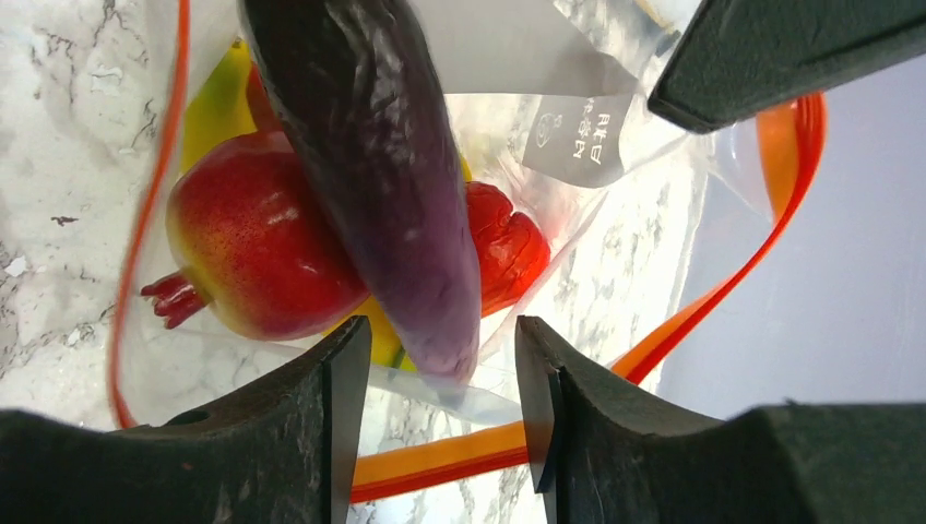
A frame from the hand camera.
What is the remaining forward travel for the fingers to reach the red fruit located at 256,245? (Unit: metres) about 0.010 metres
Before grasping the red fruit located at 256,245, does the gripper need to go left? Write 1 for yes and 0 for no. 1
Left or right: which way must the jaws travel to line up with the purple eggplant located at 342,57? left
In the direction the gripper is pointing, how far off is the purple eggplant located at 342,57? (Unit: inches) about 0.4 inches
